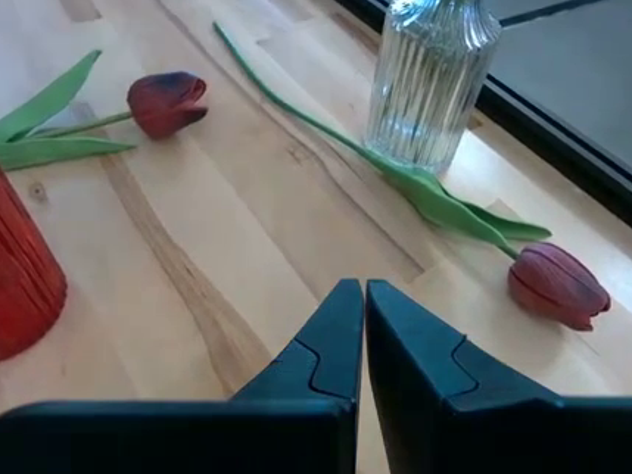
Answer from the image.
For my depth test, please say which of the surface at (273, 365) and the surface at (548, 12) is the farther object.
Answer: surface at (548, 12)
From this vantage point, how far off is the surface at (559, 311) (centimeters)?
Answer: 21.5
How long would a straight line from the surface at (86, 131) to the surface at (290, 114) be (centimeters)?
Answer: 12.7
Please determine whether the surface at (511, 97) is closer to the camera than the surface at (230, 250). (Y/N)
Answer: N.
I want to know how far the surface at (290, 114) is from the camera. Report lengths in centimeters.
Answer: 31.7
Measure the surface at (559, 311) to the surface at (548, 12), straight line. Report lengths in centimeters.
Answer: 253.5
